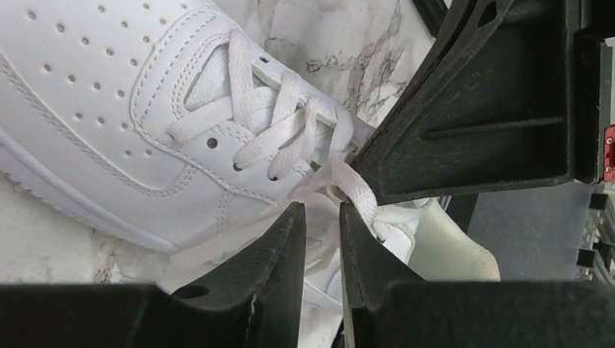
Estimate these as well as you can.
depth at the spot at pixel (223, 69):
6.2 inches.
nearer the camera, the spot at pixel (554, 33) or the spot at pixel (11, 277):
The spot at pixel (554, 33).
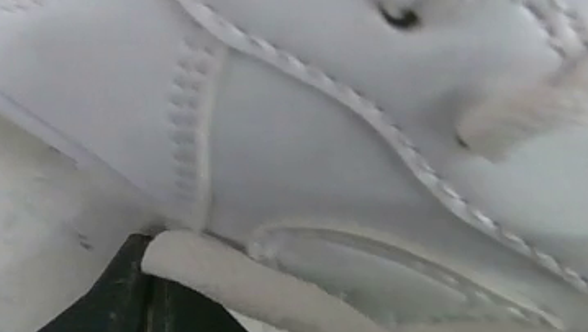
depth at the spot at pixel (5, 301):
5.6 inches.
nearer the camera, the spot at pixel (40, 228) or the spot at pixel (235, 280):
The spot at pixel (235, 280).
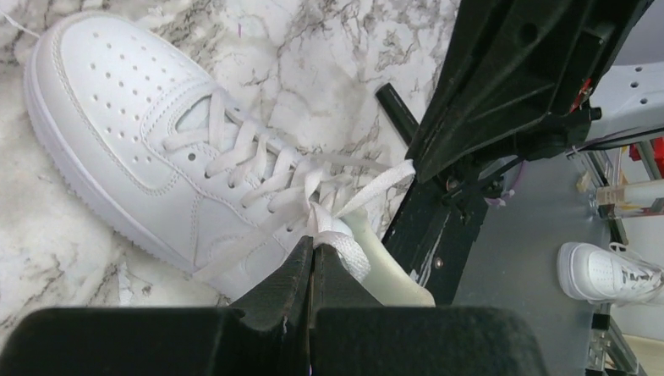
depth at the spot at pixel (570, 277):
23.4 inches.
nearer the camera, the spot at pixel (569, 312) or the spot at pixel (27, 232):
The spot at pixel (27, 232).
